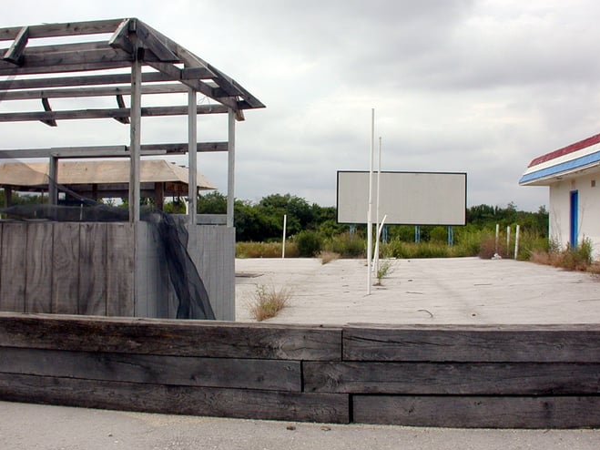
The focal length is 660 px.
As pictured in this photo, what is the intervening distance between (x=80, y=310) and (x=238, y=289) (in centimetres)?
912

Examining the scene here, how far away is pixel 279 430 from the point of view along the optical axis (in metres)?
4.14

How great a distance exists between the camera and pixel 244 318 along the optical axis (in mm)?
9863

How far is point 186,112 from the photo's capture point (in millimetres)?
8437

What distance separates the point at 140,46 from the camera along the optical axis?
18.5 ft

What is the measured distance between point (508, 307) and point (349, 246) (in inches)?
904

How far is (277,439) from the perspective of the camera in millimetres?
4005

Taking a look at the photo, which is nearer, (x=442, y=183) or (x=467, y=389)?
(x=467, y=389)

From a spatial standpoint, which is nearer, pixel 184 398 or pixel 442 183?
pixel 184 398

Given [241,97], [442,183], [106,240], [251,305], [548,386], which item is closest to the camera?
[548,386]

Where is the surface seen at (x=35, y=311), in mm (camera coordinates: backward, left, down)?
(-5443, 2196, 713)

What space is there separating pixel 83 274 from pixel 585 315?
7131 mm

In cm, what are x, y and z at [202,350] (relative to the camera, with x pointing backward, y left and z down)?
(-433, 64, 82)

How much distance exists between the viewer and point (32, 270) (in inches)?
216

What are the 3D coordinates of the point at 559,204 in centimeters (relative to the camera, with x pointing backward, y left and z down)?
(-2459, -960, -76)

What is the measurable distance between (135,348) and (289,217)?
4987cm

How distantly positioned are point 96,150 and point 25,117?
115cm

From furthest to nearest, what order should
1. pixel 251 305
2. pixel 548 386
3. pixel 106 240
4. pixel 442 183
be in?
pixel 442 183 → pixel 251 305 → pixel 106 240 → pixel 548 386

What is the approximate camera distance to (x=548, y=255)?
69.3ft

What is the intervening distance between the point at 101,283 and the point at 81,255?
296 millimetres

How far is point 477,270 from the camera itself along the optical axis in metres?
20.5

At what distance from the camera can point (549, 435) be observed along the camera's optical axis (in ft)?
13.3

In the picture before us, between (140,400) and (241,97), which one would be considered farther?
(241,97)
